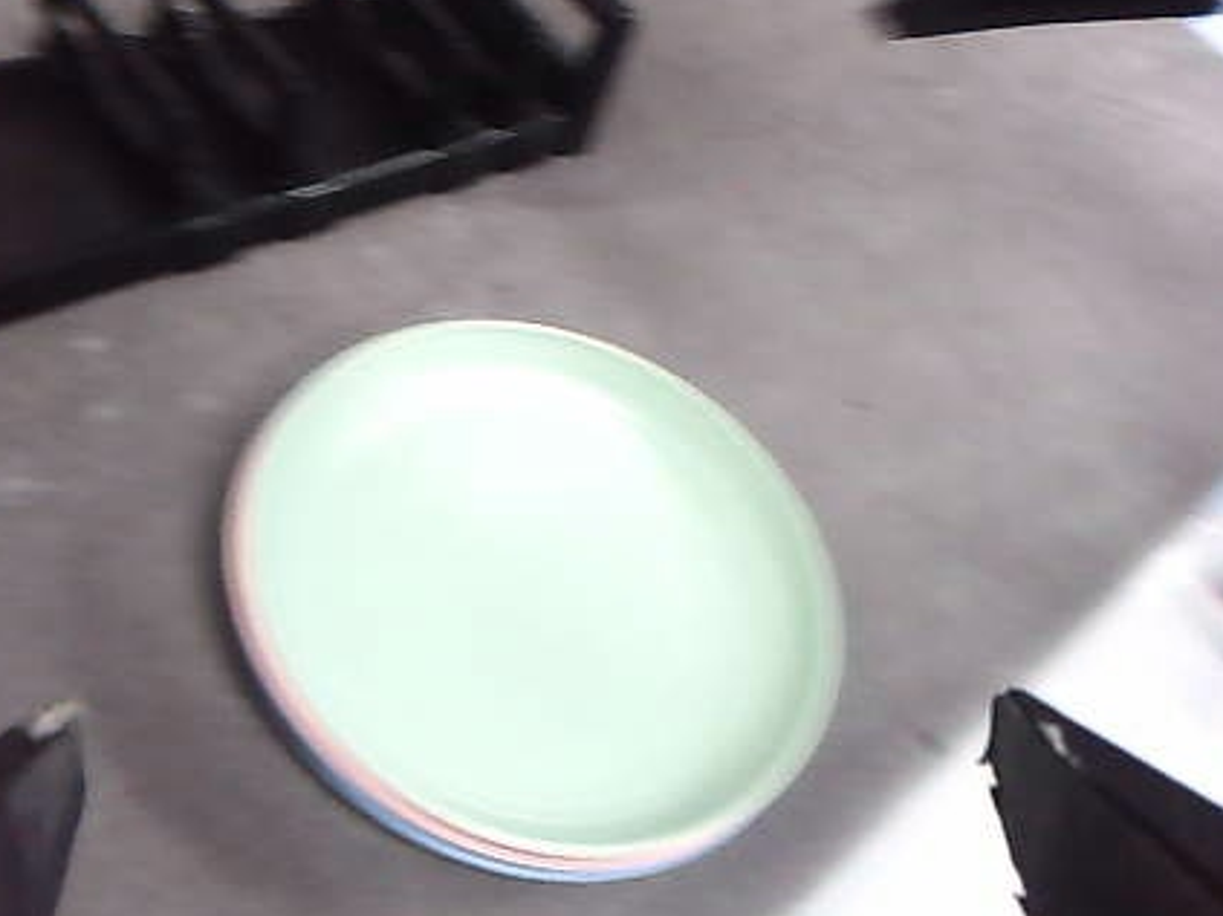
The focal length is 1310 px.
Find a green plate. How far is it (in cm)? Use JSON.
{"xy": [533, 593], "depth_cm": 47.0}
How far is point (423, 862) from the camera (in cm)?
40.6
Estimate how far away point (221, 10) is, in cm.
54.6
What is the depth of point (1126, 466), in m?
0.620
